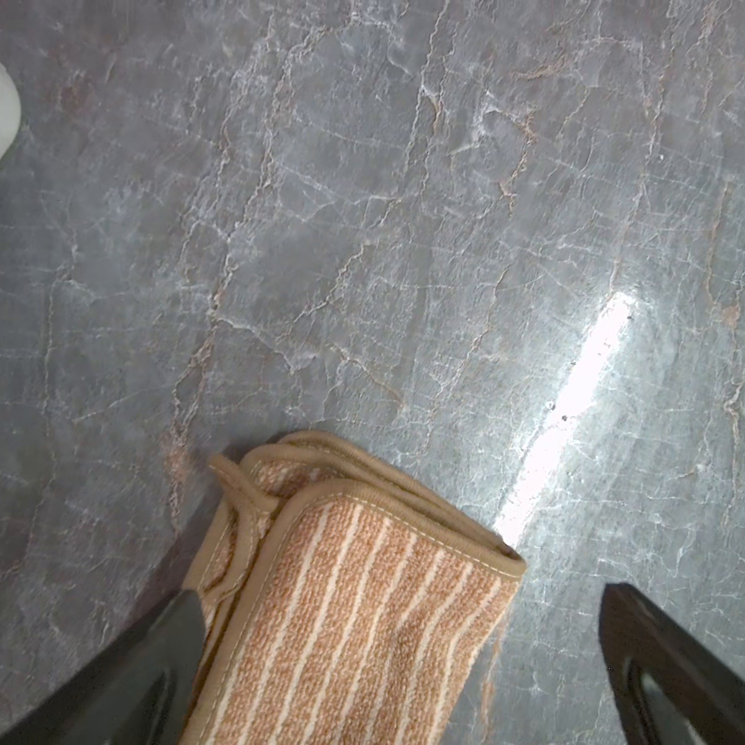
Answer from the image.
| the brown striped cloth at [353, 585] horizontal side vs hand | Left. |
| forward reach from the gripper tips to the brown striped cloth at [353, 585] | 58 millimeters. |
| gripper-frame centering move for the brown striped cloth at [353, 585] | Left: 20 millimeters, then down: 69 millimeters. |
